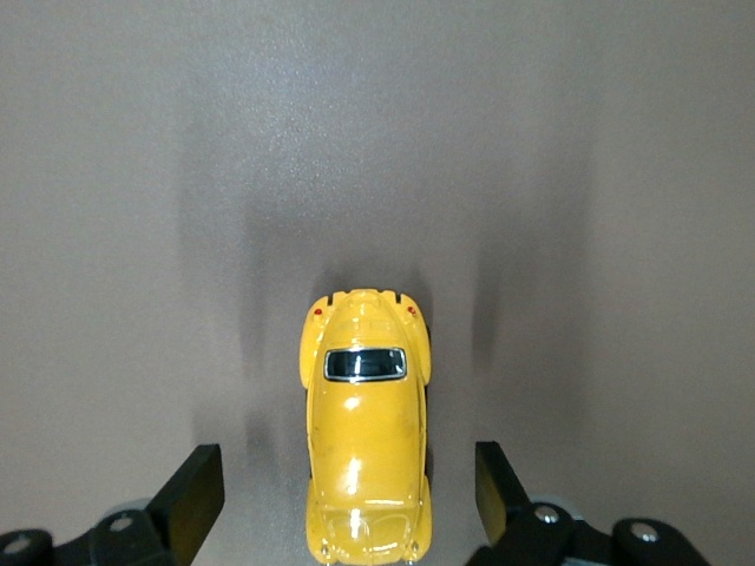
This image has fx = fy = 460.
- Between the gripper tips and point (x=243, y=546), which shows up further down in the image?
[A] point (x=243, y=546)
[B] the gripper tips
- [A]
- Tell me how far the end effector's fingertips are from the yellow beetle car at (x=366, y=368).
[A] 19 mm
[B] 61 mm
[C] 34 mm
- [C]
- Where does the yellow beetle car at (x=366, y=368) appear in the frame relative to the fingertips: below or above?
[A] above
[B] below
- [A]
